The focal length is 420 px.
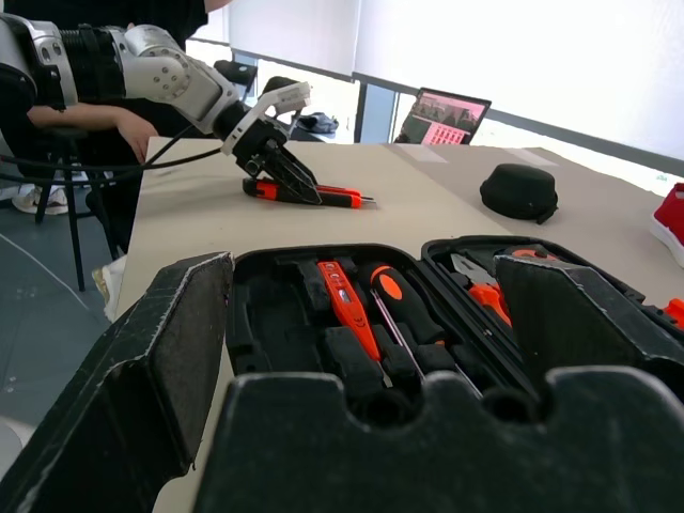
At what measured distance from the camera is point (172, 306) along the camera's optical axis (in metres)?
0.067

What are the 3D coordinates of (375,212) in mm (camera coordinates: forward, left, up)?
(475, -40, 44)

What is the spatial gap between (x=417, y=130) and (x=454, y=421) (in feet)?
4.048

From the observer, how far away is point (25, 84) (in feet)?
1.009

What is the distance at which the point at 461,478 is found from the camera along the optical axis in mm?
42

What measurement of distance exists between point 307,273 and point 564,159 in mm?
707

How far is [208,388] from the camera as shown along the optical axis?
0.080 meters

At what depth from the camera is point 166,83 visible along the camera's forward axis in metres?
0.387

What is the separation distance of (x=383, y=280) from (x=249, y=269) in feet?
0.309

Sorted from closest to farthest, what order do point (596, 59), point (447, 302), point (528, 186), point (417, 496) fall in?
point (417, 496), point (447, 302), point (528, 186), point (596, 59)

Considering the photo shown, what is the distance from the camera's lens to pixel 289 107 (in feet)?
1.462

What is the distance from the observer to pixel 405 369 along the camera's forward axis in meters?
0.222

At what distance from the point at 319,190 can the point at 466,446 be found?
0.441 m

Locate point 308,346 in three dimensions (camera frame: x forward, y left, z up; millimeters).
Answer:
(249, 19, -56)

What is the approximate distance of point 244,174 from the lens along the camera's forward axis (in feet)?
1.758

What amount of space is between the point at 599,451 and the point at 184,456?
0.195 ft

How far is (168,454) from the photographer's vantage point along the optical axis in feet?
0.215

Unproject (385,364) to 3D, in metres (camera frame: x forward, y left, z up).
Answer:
(0.227, -0.024, -0.061)

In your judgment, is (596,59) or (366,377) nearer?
(366,377)

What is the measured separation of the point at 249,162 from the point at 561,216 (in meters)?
0.390

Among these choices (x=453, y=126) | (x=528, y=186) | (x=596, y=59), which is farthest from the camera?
(x=453, y=126)

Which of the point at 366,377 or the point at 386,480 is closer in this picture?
the point at 386,480

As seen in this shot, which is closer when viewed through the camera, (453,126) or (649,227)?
(649,227)
